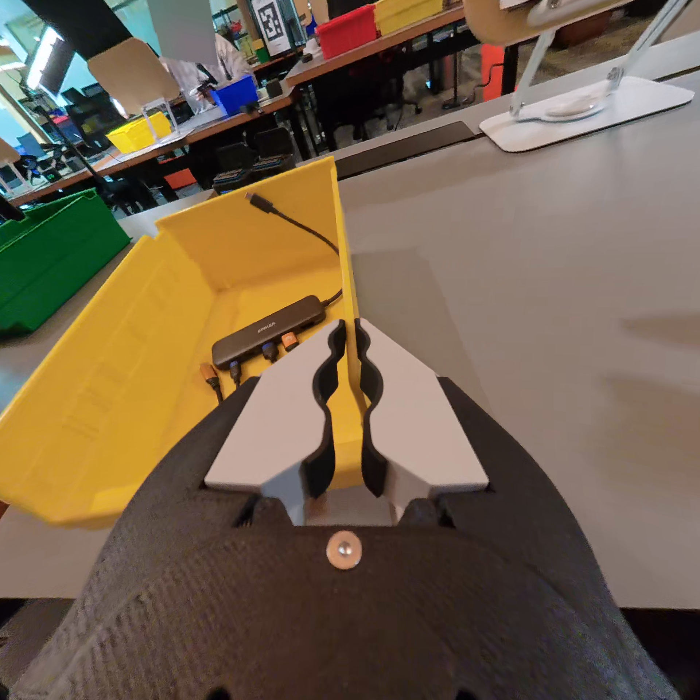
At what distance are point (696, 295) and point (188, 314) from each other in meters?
0.44

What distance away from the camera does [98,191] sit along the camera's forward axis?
1754 millimetres

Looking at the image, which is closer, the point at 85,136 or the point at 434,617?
the point at 434,617

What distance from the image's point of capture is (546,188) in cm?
34.2

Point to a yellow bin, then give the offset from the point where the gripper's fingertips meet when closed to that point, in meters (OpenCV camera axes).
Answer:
(113, 378), offset (-0.185, 0.037, 0.077)

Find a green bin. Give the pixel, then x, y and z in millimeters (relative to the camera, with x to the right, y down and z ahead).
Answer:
(49,257), at (-489, -150, 477)

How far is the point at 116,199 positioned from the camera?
5.604ft

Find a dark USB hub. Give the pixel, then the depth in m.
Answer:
(265, 333), 0.289 m

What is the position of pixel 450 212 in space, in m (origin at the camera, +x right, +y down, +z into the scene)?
(0.125, -0.170, 0.365)

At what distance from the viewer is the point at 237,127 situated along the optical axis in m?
1.54

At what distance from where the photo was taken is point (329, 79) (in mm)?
1490

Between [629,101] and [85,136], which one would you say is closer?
[629,101]

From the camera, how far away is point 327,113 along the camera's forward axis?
5.624ft

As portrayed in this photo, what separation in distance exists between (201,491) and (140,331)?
0.26 meters

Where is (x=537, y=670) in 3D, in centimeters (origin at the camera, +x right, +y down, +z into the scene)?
(2.5, 4.2, 3.8)

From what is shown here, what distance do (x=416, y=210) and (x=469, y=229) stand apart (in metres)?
0.09

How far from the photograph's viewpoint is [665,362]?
0.19 meters

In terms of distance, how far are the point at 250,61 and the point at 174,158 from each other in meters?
2.37

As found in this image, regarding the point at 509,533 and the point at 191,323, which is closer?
the point at 509,533

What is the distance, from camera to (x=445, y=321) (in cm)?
25.7
